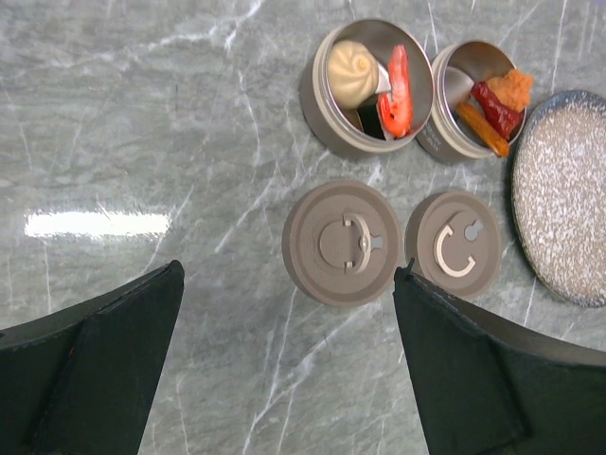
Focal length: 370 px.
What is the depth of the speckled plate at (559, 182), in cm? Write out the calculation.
True size: about 24.2 cm
Opposite edges: (559, 94), (559, 294)
Size in the image = 294 - 94 = 200 px
Distance = focal length * true size / size in the image = 370 * 24.2 / 200 = 44.8 cm
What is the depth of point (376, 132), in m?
0.327
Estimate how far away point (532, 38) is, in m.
0.465
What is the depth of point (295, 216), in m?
0.319
